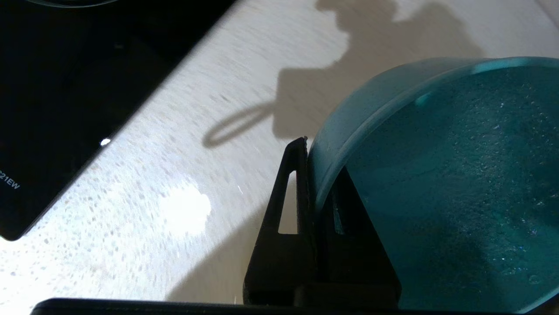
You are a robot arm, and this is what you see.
[INFO] the spot at column 208, row 277 observed depth (cm): 28
[INFO] sensor-to-spot at column 39, row 96 distance (cm): 25
[INFO] the spot at column 119, row 257/the spot at column 436, row 118 closer to camera: spot at column 436, row 118
[INFO] the spot at column 102, row 209 distance from lens (cm): 26
